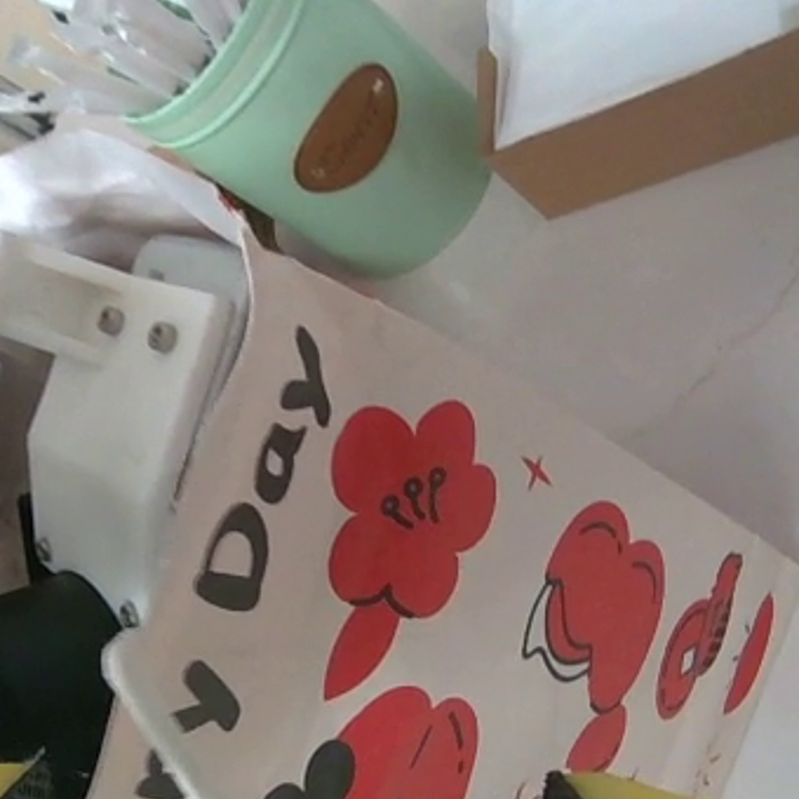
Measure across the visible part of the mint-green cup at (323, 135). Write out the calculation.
Actual span: about 9.7 cm
Opposite edges: (268, 214), (399, 28)
Apparent span = sqrt((399 - 268)^2 + (214 - 28)^2) = 228 px
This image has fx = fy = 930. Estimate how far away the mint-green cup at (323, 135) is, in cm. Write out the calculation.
Depth = focal length * actual span / apparent span = 930 * 9.7 / 228 = 39.6 cm
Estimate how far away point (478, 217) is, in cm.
44.3
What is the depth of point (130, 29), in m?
0.320
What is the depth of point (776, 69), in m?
0.315
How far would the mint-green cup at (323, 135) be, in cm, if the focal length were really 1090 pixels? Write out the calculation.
Depth = focal length * actual span / apparent span = 1090 * 9.7 / 228 = 46.4 cm
